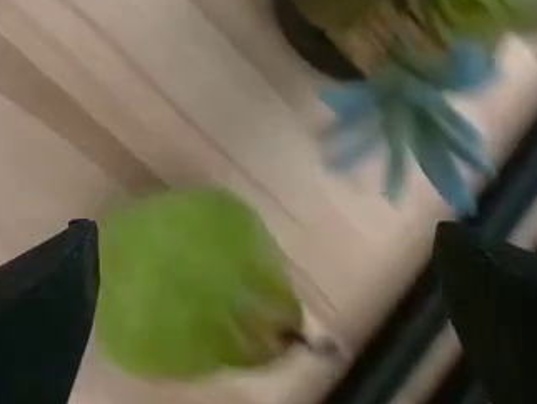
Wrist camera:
In this image, how far are the gripper's fingertips from the green pear at (x=192, y=282)?
A: 19 cm B: 9 cm C: 79 cm D: 39 cm
B
